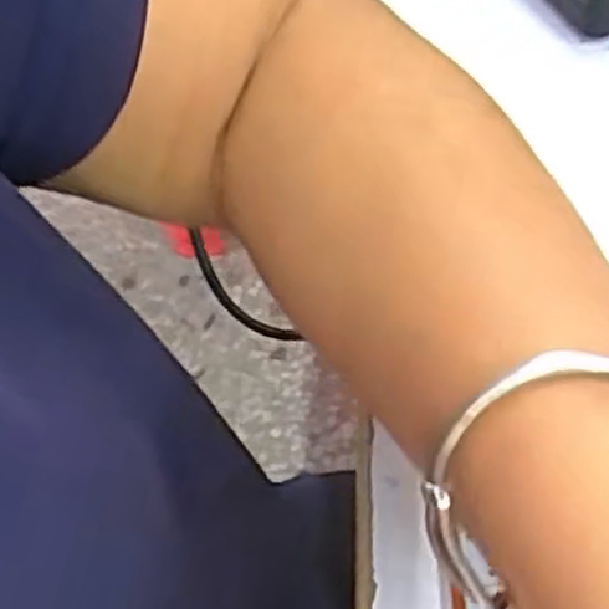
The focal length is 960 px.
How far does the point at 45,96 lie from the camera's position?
0.708 ft

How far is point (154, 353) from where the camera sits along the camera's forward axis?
0.819 feet

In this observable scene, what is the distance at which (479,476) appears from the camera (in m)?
0.16

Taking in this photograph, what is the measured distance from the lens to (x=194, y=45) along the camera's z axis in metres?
0.23

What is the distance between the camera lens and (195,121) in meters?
0.24

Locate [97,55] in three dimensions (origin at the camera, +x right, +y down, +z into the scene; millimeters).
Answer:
(-42, -51, 216)

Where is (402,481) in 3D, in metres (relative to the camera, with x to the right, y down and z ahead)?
(0.028, 0.051, 0.272)

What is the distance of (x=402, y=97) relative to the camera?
0.713 feet

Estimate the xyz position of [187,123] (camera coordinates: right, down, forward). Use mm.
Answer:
(-26, -42, 237)

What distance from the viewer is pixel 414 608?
253 millimetres

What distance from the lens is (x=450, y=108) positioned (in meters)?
0.21

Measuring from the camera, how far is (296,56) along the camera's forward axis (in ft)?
0.76
